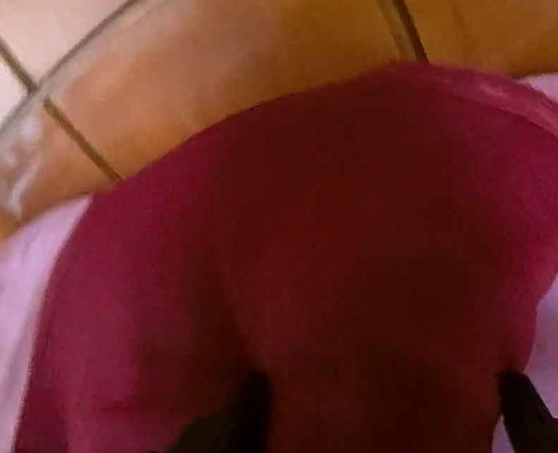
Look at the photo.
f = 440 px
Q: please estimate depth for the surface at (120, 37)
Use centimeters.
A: 34.9 cm
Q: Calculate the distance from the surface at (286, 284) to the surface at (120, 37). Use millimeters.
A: 326 mm
